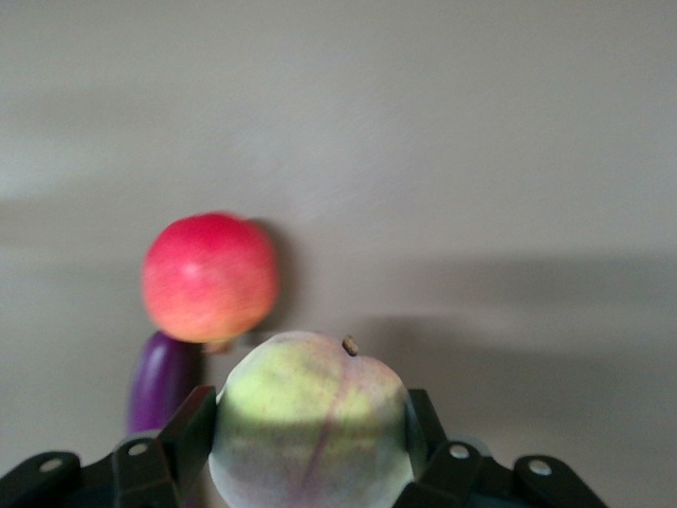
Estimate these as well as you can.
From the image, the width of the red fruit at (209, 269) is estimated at 74 mm.
